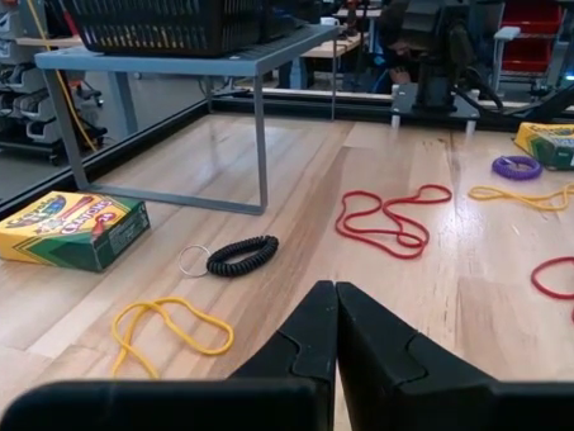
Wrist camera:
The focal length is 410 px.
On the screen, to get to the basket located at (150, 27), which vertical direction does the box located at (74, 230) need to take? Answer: Up.
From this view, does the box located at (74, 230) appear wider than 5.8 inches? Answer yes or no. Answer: No.
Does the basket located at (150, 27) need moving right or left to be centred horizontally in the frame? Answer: Right.
